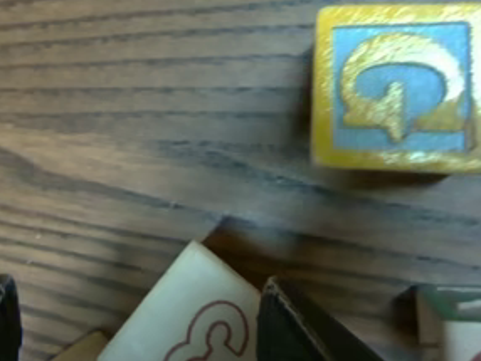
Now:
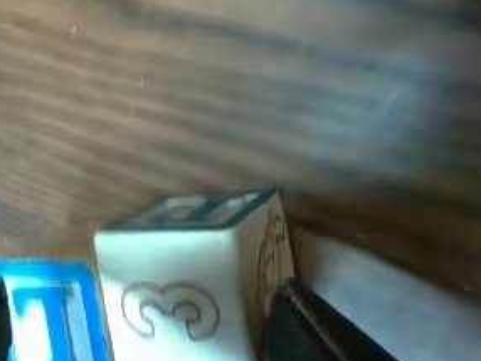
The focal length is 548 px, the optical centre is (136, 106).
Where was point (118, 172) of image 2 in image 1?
hidden
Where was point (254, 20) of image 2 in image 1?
[133, 182]
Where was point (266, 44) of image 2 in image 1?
[143, 202]
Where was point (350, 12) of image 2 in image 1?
[207, 176]
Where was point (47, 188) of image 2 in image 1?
out of view
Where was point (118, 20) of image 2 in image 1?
[17, 181]
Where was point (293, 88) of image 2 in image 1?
[167, 238]
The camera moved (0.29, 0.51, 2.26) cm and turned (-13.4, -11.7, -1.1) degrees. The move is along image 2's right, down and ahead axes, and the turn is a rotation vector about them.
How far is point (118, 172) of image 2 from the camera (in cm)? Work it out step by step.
In image 1: hidden, so can't triangulate
Estimated depth ≈ 13.6 cm
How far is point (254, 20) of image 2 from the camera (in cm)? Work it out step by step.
In image 1: (133, 182)
Lens distortion: small
Without the rotation = (133, 182) rotated by (13.4, 11.7, 1.1) degrees = (246, 54)
Disparity in y = 54 − 20 = 34 px
Pixels from centre = 54 − 106 = -52 px
Depth = (focal length × move down − pixels from centre × move ahead) ÷ disparity = (548 × 0.51 − (-52) × 2.26) ÷ 34 = (279.48 − (-117.52)) ÷ 34 = 397 ÷ 34 = 11.7 cm
